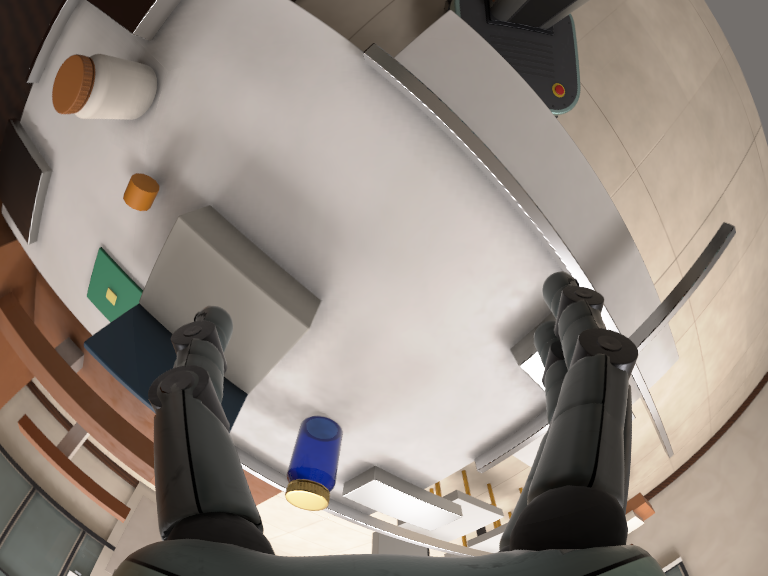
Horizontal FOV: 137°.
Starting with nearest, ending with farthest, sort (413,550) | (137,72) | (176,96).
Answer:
(137,72)
(176,96)
(413,550)

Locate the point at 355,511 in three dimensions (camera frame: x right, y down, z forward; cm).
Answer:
(-5.4, 42.0, 50.0)

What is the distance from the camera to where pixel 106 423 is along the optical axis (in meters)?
0.401

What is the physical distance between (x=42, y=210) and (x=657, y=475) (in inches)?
175.85

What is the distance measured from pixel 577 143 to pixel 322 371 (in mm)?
1296

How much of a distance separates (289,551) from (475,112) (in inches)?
151.81

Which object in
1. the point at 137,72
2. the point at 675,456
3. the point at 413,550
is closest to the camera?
the point at 137,72

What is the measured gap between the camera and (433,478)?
0.459 meters

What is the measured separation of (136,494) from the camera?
6.580ft

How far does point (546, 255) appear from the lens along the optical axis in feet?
1.026

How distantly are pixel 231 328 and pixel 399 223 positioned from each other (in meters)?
0.210

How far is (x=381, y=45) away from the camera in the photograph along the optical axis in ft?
3.069

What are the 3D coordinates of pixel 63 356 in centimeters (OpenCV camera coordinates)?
(-69.6, 14.9, 43.4)

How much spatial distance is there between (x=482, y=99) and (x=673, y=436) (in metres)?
3.344

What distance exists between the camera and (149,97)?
234 mm

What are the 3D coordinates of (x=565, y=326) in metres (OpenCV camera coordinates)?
(0.056, 0.012, 0.088)

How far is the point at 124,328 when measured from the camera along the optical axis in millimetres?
239

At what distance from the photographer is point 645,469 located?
201.3 centimetres

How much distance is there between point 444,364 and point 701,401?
3.159 m

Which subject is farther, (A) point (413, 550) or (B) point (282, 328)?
(A) point (413, 550)

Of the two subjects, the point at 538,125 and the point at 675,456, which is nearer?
the point at 538,125

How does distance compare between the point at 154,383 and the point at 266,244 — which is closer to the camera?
the point at 154,383

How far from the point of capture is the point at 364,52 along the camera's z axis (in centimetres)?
21.9
